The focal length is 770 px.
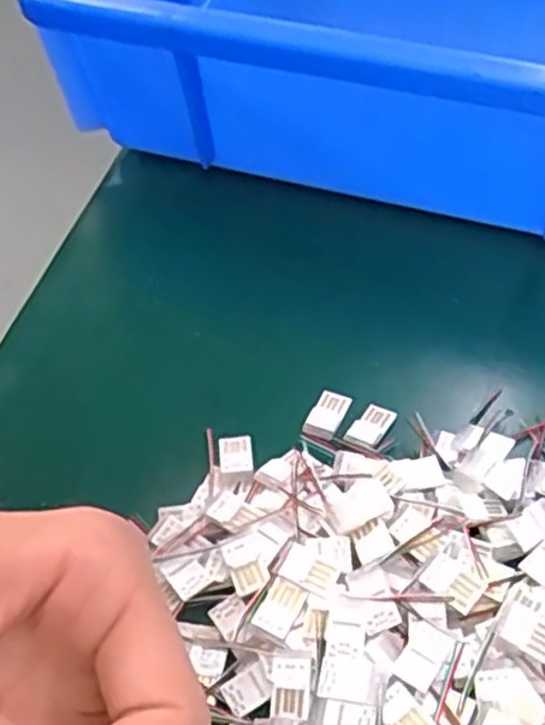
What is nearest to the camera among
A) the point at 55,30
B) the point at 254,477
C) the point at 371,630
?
the point at 371,630

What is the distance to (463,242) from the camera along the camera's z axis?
0.339m

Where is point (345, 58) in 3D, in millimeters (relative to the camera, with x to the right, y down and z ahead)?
(27, -102, 286)

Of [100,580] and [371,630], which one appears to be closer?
[100,580]

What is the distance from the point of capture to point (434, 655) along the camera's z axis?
0.684ft

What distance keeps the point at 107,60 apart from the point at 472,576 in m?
0.243

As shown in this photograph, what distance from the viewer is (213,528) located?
0.255m

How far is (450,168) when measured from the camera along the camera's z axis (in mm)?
312

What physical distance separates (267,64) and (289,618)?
19.7 cm

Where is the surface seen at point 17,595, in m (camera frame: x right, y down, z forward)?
(-0.053, 0.050, 0.161)

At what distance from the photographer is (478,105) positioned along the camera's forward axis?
0.909 ft

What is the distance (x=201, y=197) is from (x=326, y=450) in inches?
5.99

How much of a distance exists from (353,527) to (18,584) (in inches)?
4.21

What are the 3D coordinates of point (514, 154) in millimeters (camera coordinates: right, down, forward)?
(90, -74, 293)

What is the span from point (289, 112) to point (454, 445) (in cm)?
14.5

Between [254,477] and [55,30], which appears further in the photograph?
[55,30]

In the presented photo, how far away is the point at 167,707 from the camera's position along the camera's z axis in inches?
6.02

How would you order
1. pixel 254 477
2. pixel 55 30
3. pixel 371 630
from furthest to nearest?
pixel 55 30 → pixel 254 477 → pixel 371 630

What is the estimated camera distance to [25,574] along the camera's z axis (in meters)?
0.162

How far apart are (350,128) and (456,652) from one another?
0.201 metres

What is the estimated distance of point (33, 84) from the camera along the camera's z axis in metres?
2.043

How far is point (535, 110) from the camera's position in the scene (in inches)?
10.66
